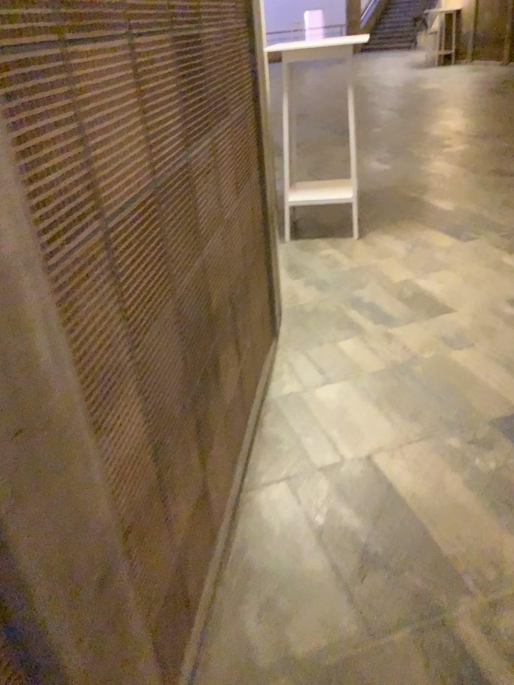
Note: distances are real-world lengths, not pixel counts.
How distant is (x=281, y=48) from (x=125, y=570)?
3151 mm

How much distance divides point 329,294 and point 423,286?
52 centimetres

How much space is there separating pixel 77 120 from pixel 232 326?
115 centimetres

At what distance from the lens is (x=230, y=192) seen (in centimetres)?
187

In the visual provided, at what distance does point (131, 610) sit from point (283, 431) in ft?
3.93

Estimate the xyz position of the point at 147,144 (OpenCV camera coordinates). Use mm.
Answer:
(-207, -364, 1083)

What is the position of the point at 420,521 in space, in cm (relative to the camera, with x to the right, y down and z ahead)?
(49, 55, 168)

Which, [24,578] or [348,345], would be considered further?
[348,345]

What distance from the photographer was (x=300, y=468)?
6.34 feet

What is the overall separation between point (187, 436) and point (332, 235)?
112 inches

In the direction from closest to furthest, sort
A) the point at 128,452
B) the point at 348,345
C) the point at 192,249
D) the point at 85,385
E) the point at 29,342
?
the point at 29,342, the point at 85,385, the point at 128,452, the point at 192,249, the point at 348,345

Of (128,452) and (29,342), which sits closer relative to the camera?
(29,342)

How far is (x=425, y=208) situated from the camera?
4.28 metres

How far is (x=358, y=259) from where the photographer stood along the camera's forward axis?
3.53 meters

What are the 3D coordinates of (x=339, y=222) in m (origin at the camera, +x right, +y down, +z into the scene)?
(0.62, -0.83, 4.18)

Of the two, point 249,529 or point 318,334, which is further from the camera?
point 318,334

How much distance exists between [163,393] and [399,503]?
942mm

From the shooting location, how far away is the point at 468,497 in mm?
1739

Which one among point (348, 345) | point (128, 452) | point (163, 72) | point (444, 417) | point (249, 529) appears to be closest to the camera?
point (128, 452)

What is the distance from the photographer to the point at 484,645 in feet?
4.38

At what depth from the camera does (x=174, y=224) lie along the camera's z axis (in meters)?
1.27

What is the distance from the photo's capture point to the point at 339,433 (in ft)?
6.82

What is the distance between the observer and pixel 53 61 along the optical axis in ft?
2.43
